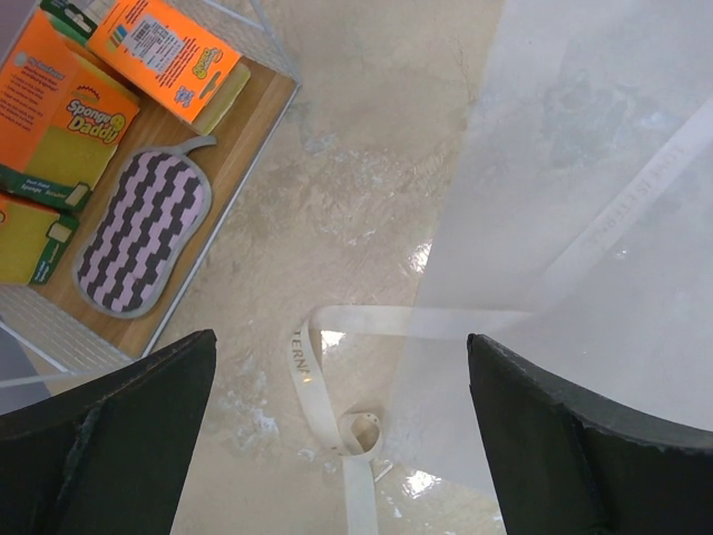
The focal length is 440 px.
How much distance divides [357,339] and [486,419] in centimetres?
25.0

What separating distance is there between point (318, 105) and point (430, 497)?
35.3 centimetres

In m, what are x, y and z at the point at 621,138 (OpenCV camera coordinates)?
(0.214, -0.110, 0.358)

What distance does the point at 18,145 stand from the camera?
1.109ft

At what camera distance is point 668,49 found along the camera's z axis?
0.360 metres

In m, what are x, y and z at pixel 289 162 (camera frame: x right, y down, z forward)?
(-0.068, -0.100, 0.397)

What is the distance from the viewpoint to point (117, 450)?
0.088m

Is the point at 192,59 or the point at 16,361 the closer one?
the point at 192,59

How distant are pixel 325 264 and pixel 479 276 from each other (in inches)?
5.20

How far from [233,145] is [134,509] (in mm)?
346

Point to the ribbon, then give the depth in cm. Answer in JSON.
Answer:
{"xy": [318, 373], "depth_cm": 37.1}

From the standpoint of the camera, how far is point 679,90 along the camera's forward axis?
1.166ft

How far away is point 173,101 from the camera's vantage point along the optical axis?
0.351 meters

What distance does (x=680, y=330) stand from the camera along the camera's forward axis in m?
0.337

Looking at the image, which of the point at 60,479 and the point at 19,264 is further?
the point at 19,264

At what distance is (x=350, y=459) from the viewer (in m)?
0.359

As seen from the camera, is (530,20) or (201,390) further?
(530,20)

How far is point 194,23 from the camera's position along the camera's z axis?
13.99 inches
